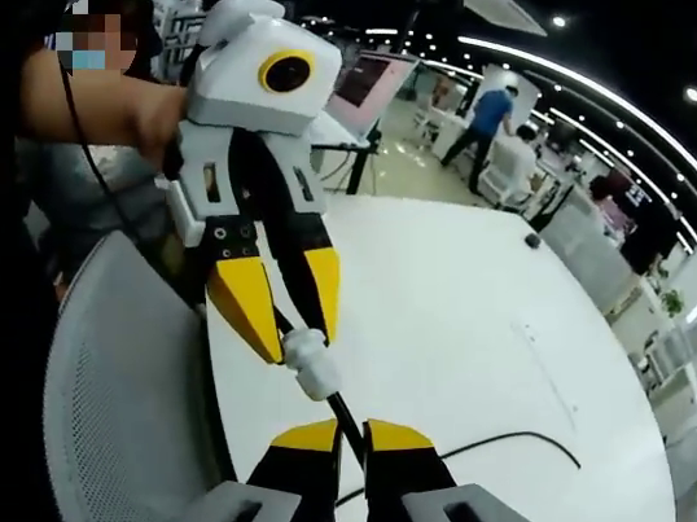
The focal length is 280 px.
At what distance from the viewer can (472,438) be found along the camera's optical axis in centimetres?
30.4

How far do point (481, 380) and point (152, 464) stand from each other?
471mm

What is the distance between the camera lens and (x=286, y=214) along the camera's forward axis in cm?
14.3

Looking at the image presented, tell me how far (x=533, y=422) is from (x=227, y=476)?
0.486 meters

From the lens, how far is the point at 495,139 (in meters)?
2.287

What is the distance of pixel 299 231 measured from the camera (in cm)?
14.1

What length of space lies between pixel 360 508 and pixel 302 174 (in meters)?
0.331

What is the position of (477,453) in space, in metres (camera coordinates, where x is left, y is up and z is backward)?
(-0.187, -0.267, -0.285)

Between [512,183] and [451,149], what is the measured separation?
1429mm

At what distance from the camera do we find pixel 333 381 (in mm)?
111

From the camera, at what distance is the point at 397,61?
514 mm

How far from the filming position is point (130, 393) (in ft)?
0.587

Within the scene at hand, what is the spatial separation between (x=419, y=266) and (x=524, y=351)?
29.3 cm

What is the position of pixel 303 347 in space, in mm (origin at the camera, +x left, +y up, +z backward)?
(19, -37, -112)

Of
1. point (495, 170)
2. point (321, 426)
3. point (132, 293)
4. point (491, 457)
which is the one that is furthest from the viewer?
point (495, 170)

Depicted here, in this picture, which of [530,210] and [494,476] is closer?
[494,476]

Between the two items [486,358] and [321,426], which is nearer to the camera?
[321,426]

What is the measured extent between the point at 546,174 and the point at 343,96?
3.255 m

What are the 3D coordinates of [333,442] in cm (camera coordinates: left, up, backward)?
(0.5, -6.3, -8.0)

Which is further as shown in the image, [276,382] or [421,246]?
[421,246]

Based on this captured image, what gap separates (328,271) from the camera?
144 mm

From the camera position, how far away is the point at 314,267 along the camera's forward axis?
13.9 centimetres

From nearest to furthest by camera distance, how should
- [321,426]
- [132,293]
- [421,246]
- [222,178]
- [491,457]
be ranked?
[321,426]
[222,178]
[132,293]
[491,457]
[421,246]
